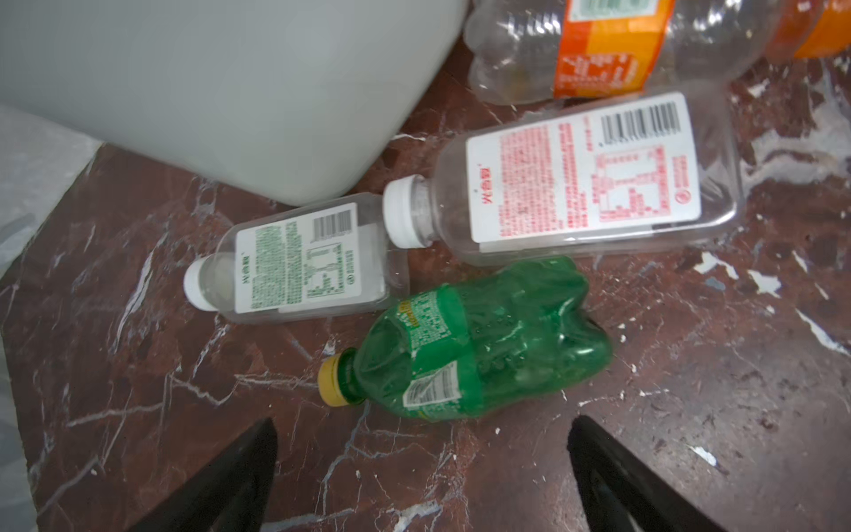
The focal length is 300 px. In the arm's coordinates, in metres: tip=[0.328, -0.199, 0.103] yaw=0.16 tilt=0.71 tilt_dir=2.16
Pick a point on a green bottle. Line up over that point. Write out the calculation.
Green bottle: pixel (488, 345)
Spot straight below the gripper: (455, 400)
Error right in the picture: about 0.016 m
Error up in the picture: about 0.024 m
Picture right, in the arm's axes = (cos(yaw), sin(yaw)) = (cos(0.16), sin(0.16)) = (0.987, 0.159)
Picture up, in the arm's axes = (-sin(yaw), cos(yaw)) = (-0.159, 0.987)
Move = error right * picture right + error up * picture up = 0.016 * (0.987, 0.159) + 0.024 * (-0.159, 0.987) = (0.012, 0.026) m
Goal = tip + move = (0.328, -0.199) + (0.012, 0.026) = (0.340, -0.173) m
Distance to move = sqrt(0.012^2 + 0.026^2) = 0.029 m
Already lined up (within 0.02 m)? 0.029 >= 0.02, so no
